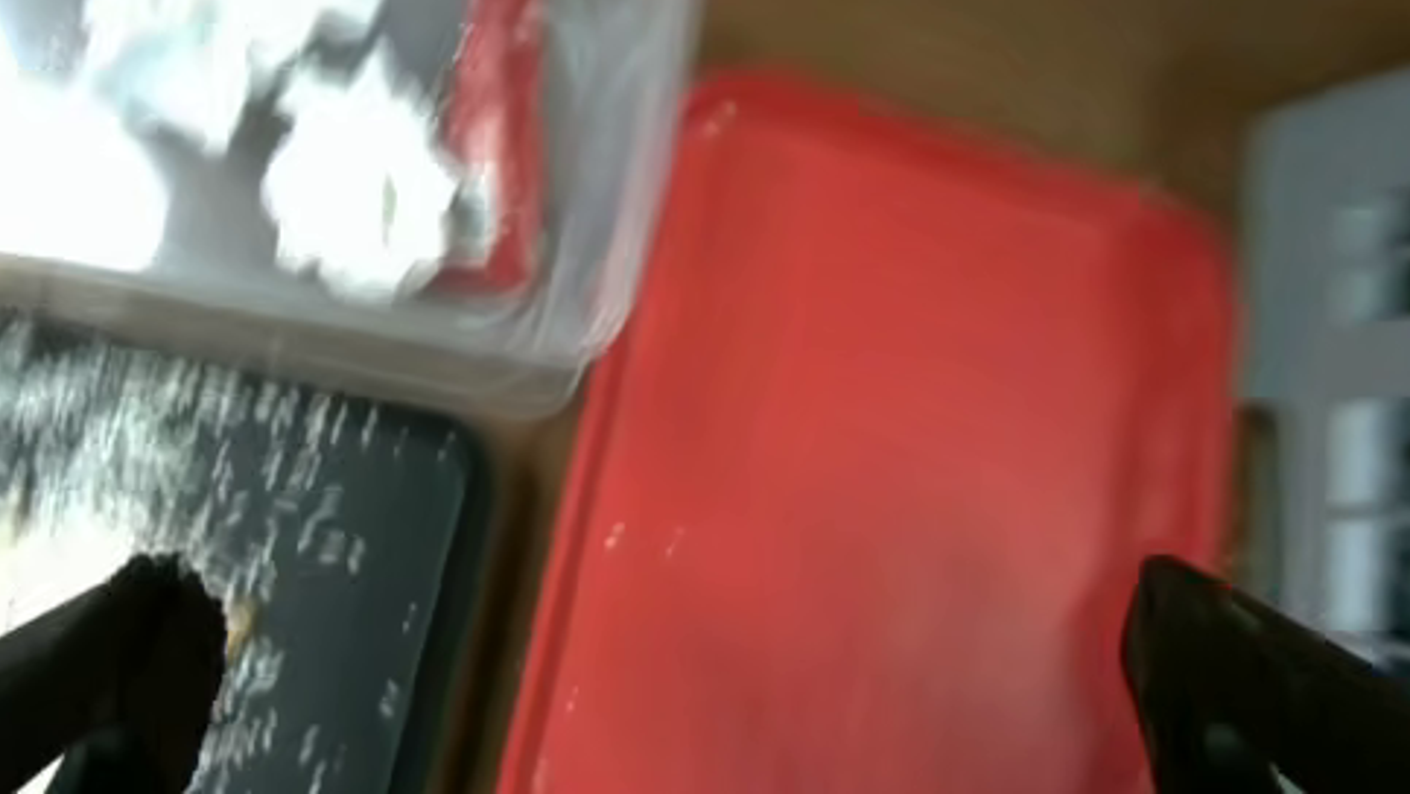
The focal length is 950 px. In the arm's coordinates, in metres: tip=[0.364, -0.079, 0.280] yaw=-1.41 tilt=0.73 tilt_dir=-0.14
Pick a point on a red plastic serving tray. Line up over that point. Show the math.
Red plastic serving tray: pixel (909, 427)
Going straight down, the gripper lands at: (481, 523)
Error right in the image ≈ 0.184 m
Error up in the image ≈ 0.041 m
Image right, in the arm's axes = (cos(yaw), sin(yaw)) = (cos(-1.41), sin(-1.41)) = (0.160, -0.987)
Image up, in the arm's axes = (-sin(yaw), cos(yaw)) = (0.987, 0.160)
Move = error right × image right + error up × image up = 0.184 × (0.160, -0.987) + 0.041 × (0.987, 0.160) = (0.070, -0.175) m
Target = tip + move = (0.364, -0.079) + (0.070, -0.175) = (0.434, -0.254) m
Length of the move = √(0.070² + (-0.175)²) = 0.188 m
Already lined up (within 0.02 m)? 0.188 ≥ 0.02, so no
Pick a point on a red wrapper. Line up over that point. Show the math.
Red wrapper: pixel (491, 106)
Going straight down, the gripper lands at: (481, 523)
Error right in the image ≈ -0.006 m
Error up in the image ≈ 0.162 m
Image right, in the arm's axes = (cos(yaw), sin(yaw)) = (cos(-1.41), sin(-1.41)) = (0.160, -0.987)
Image up, in the arm's axes = (-sin(yaw), cos(yaw)) = (0.987, 0.160)
Move = error right × image right + error up × image up = -0.006 × (0.160, -0.987) + 0.162 × (0.987, 0.160) = (0.159, 0.032) m
Target = tip + move = (0.364, -0.079) + (0.159, 0.032) = (0.523, -0.047) m
Length of the move = √(0.159² + 0.032²) = 0.162 m
Already lined up (within 0.02 m)? 0.162 ≥ 0.02, so no
